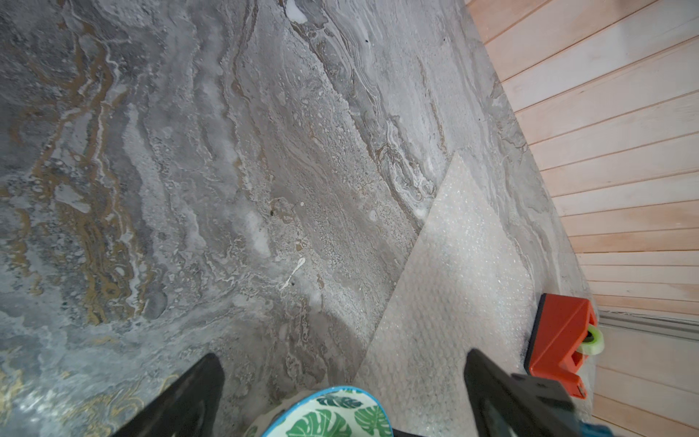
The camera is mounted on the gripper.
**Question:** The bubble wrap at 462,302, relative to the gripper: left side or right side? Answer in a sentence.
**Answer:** To bring the tool in line with the bubble wrap at 462,302, nudge it right.

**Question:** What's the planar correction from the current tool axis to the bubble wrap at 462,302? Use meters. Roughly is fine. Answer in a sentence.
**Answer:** The sideways and vertical offset from the gripper's axis to the bubble wrap at 462,302 is 0.15m right and 0.14m down.

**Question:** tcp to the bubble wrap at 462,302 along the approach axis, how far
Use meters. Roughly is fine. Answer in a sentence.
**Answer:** To be level with the bubble wrap at 462,302, the gripper must still advance 0.18m.

